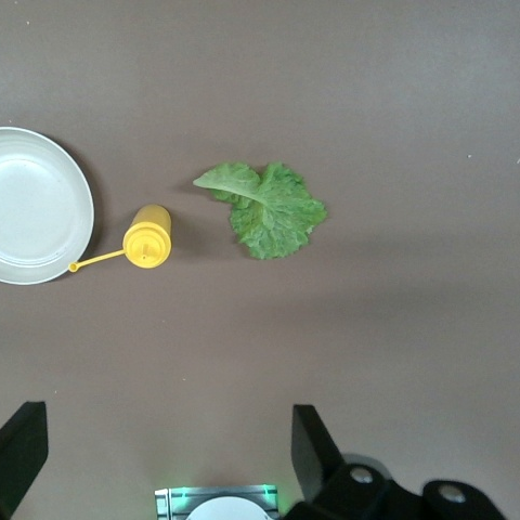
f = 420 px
Operator: Give the along-axis distance from the fingertip plane to the yellow plastic squeeze bottle located at x=146, y=249. I need it in mm.
Robot: 254 mm
Operator: Shift the hand to face the yellow plastic squeeze bottle located at x=146, y=249: how much over and up or down in mm?
Robot: 40 mm left, 43 mm up
